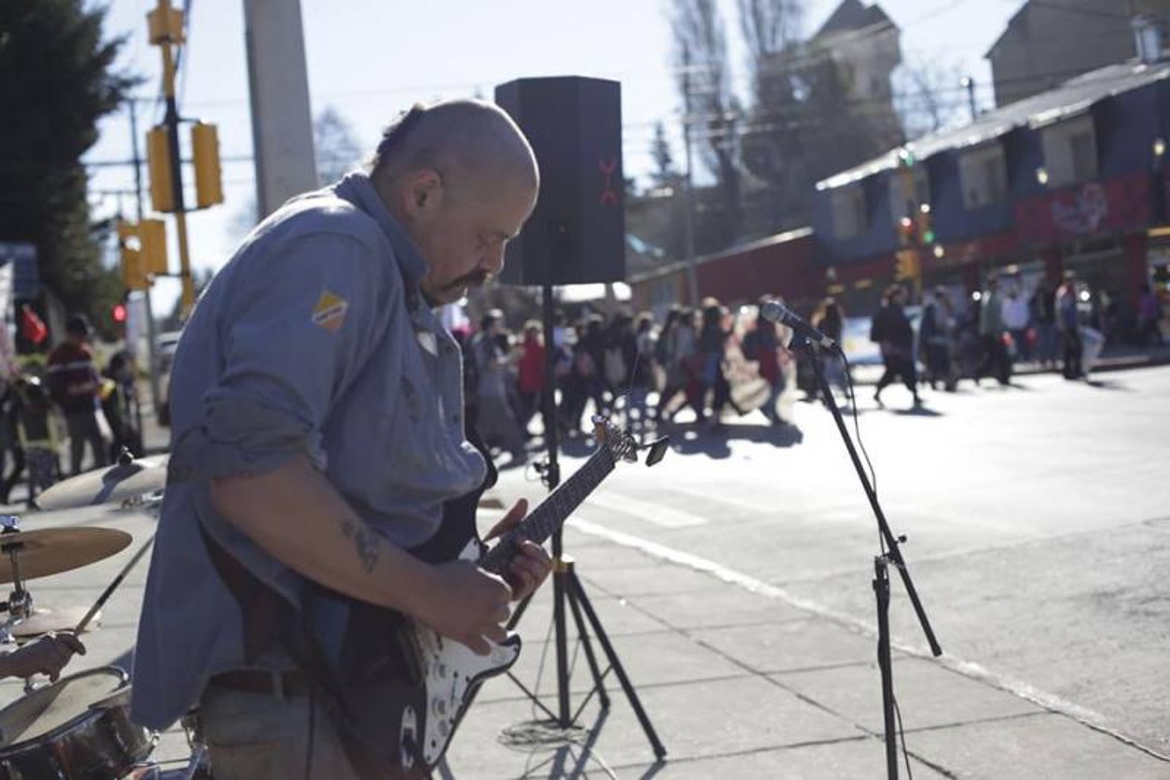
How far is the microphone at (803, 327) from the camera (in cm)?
402.7
